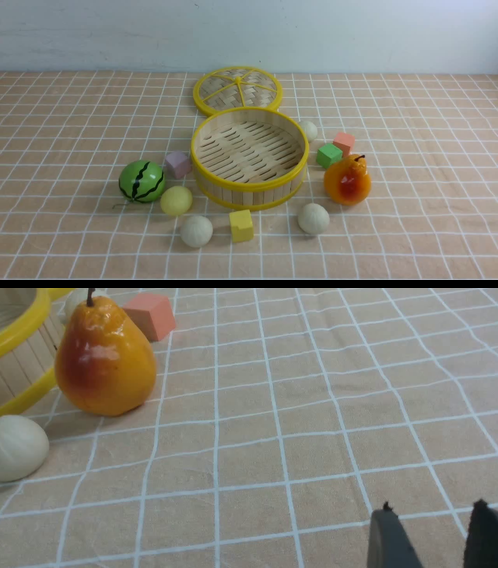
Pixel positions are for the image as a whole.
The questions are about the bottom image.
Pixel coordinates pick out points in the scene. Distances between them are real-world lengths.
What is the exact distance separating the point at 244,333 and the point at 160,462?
0.190 m

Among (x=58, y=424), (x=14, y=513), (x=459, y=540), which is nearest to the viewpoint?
(x=459, y=540)

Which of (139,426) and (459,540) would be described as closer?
(459,540)

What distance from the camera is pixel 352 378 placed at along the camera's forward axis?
0.367 m

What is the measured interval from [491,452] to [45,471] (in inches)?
12.78

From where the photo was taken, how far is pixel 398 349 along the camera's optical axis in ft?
1.273

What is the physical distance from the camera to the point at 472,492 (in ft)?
0.857

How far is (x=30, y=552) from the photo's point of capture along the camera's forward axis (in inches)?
10.90

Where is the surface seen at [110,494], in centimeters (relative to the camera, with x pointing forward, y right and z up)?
(30.5, -9.8, -4.8)

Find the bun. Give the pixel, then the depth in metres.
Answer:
[9, 448], 0.314 metres

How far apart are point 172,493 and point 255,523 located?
0.219 feet

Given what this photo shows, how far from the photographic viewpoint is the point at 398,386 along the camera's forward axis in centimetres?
34.9

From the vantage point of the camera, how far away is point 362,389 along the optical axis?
13.88 inches

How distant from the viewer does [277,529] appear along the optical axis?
0.263 metres

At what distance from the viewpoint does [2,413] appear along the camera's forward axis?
380 mm

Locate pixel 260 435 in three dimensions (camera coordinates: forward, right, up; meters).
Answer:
(0.329, 0.009, -0.006)

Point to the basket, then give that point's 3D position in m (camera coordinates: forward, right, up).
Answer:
[1,338], at (0.358, -0.203, 0.073)

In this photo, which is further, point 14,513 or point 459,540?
point 14,513

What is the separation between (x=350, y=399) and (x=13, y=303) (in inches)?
15.48
